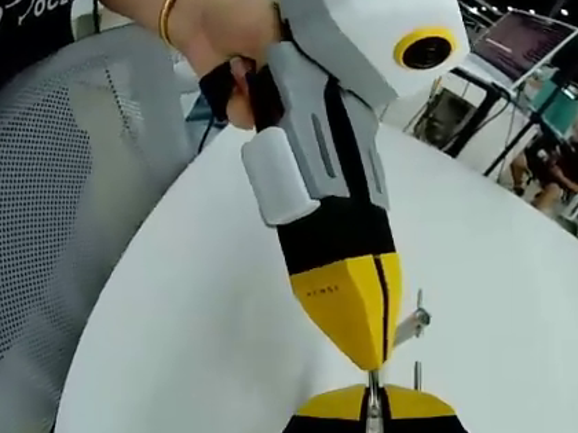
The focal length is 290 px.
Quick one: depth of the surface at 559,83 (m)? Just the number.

1.032

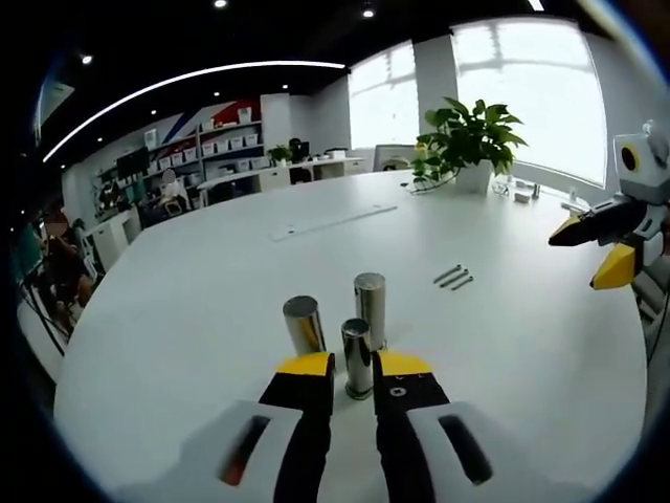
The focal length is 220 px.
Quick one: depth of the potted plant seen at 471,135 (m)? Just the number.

0.580

